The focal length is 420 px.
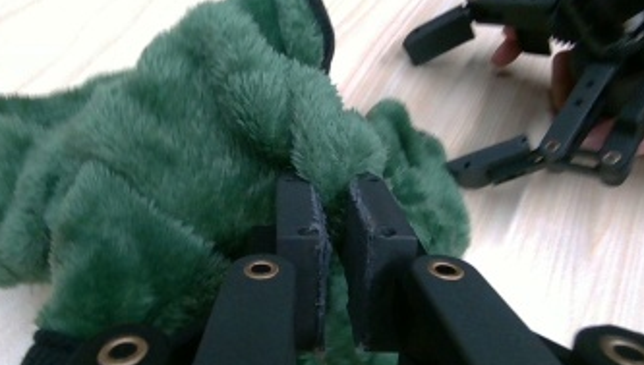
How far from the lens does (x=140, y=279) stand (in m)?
0.091

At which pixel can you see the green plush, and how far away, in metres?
(173, 149), 0.102 metres

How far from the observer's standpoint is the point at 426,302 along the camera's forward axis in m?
0.066

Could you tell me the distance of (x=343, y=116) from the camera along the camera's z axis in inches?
4.33

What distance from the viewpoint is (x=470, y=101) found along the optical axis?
0.271 meters

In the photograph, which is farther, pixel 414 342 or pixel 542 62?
pixel 542 62

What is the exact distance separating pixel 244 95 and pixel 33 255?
0.227ft

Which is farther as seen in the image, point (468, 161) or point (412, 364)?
point (468, 161)

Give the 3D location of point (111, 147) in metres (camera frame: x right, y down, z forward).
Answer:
(-0.049, -0.008, 0.095)

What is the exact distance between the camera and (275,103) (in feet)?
0.341

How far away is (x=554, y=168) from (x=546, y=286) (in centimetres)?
5.7

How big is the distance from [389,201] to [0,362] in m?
0.149

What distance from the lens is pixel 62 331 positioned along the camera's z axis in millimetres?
84

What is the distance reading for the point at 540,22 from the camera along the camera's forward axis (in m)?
0.230

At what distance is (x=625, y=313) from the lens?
0.693 ft

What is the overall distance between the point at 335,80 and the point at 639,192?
0.190m

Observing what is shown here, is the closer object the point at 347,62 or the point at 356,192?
the point at 356,192

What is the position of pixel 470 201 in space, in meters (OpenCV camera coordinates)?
(0.078, 0.010, 0.226)
